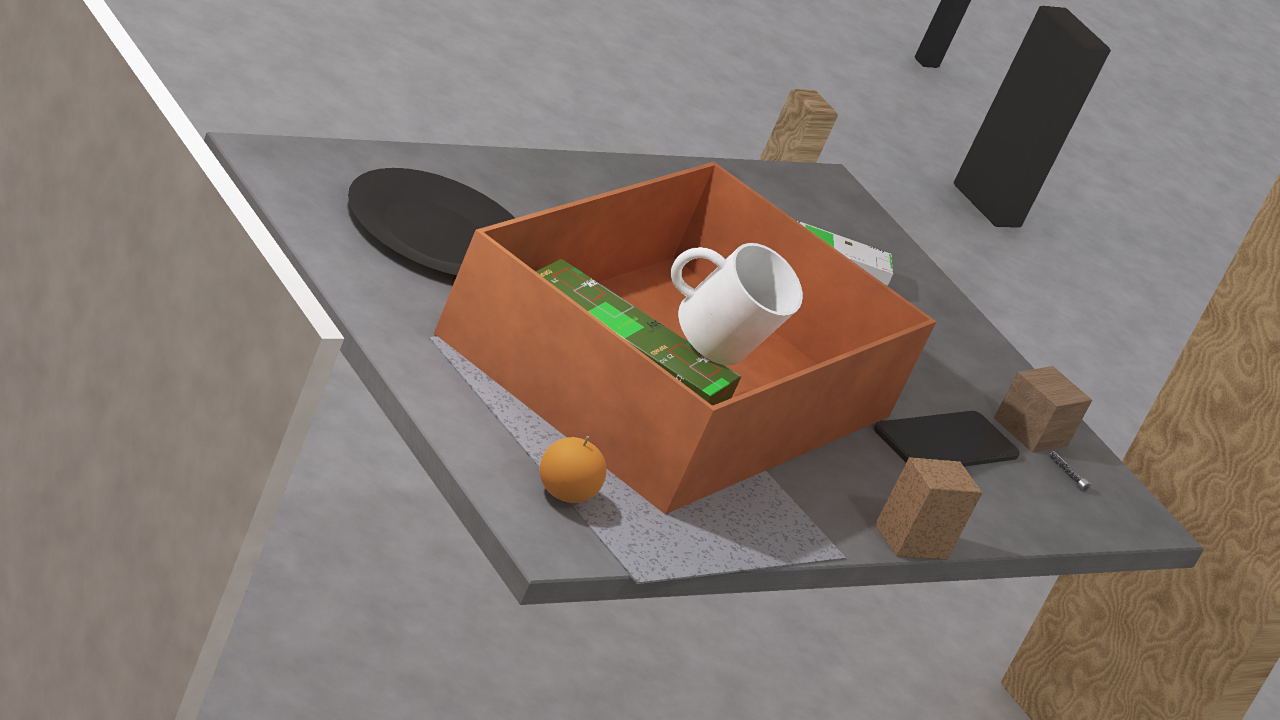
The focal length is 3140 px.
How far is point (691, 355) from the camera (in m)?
2.991
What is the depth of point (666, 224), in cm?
324.5
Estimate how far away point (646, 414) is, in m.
2.871
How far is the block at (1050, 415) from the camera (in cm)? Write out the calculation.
Real span ≈ 8.7 cm
Edge pixels: (1012, 382), (1073, 435)
Span in the image = √((1073 - 1012)² + (435 - 382)²) = 81 px
Depth = focal length · real span / span in the image = 3140 · 8.7 / 81 = 337.3 cm
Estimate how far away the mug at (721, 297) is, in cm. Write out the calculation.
Real span ≈ 11.6 cm
Edge pixels: (683, 332), (773, 251)
Span in the image = √((773 - 683)² + (332 - 251)²) = 121 px
Depth = focal length · real span / span in the image = 3140 · 11.6 / 121 = 301.0 cm
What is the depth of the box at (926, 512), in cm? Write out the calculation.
Real span ≈ 10.1 cm
Edge pixels: (905, 556), (952, 461)
Span in the image = √((952 - 905)² + (556 - 461)²) = 106 px
Depth = focal length · real span / span in the image = 3140 · 10.1 / 106 = 299.2 cm
